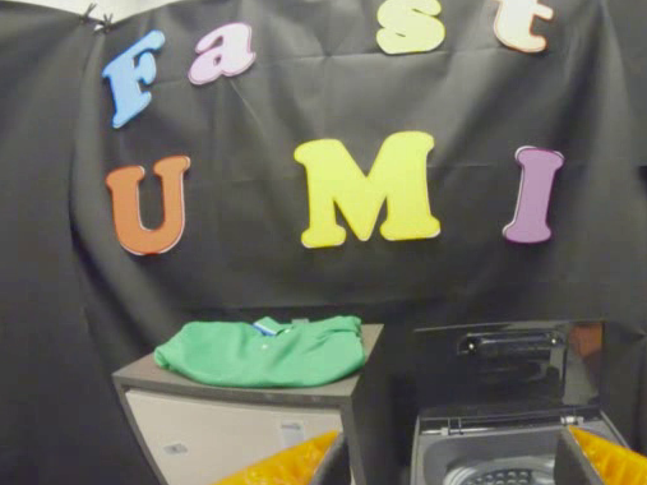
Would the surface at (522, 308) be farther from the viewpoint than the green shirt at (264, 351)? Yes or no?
yes
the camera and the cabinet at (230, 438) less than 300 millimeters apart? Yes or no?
no
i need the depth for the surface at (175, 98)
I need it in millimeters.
about 1131 millimeters
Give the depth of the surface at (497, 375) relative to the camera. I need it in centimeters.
about 66.1 centimeters
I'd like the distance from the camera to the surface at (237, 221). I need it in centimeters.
about 111.4 centimeters
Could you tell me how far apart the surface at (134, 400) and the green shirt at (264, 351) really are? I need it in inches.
about 11.2 inches
